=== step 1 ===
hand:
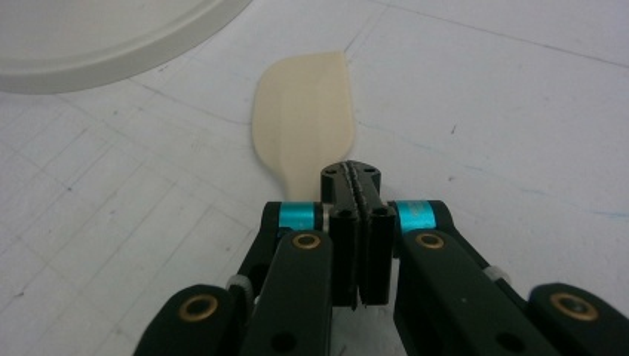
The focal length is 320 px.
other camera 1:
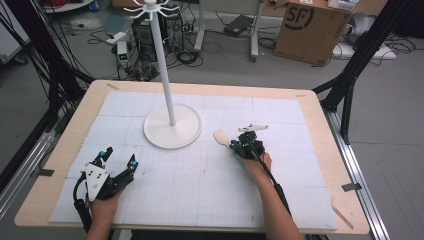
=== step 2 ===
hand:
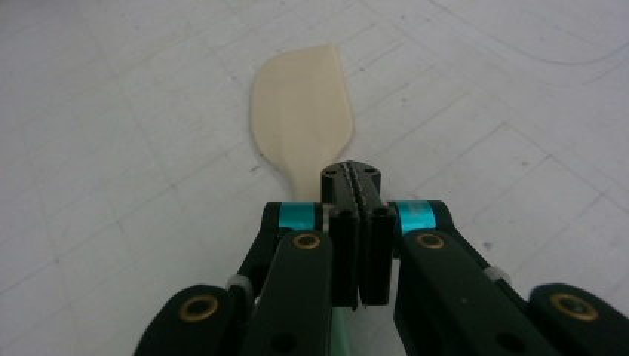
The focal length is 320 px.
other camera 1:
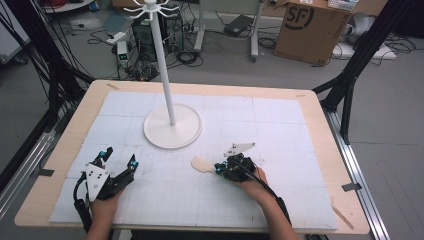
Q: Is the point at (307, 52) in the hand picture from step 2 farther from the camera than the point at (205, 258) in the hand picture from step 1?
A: Yep
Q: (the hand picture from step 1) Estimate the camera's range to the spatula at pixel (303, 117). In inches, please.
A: Around 5.3 inches
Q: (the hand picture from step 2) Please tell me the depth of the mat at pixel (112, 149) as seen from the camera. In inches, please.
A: Around 5.5 inches
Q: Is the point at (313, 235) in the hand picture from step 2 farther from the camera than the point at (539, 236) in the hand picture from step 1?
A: Nope
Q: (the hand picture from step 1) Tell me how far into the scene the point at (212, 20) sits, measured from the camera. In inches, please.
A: Around 6.4 inches
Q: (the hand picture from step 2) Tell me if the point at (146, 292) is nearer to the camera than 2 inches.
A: Nope
